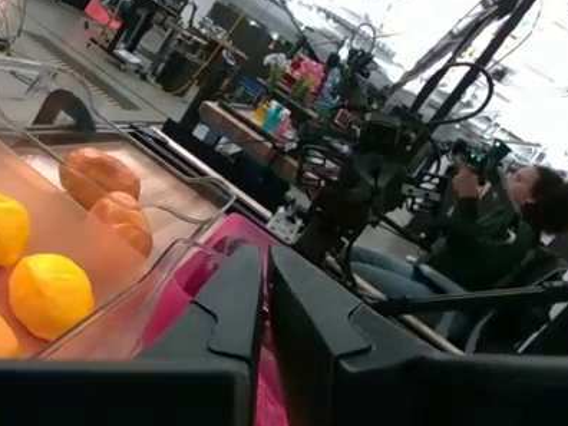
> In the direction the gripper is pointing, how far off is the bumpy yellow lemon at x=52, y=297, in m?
0.161 metres in the pointing direction.
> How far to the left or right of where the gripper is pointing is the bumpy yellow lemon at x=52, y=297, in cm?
My estimate is 12.3 centimetres left.
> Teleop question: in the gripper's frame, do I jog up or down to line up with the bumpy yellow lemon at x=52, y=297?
You'd move down.
